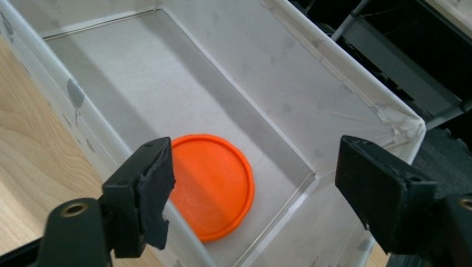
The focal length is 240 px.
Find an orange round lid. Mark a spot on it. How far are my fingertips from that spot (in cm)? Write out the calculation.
Where the fingertips would meet: at (254, 147), depth ≈ 11.2 cm
Orange round lid: at (212, 196), depth ≈ 33.2 cm
Ahead = object depth − fingertip depth = 33.2 − 11.2 = 22.0 cm
Right of the fingertips ≈ -4.1 cm
Down from the fingertips ≈ 8.0 cm
Total distance = √(ahead² + right² + down²) = √(22.0² + (-4.1)² + 8.0²) = 23.8 cm
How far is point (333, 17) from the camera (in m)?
1.964
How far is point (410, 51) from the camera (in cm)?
139.6
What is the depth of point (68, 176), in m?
0.302
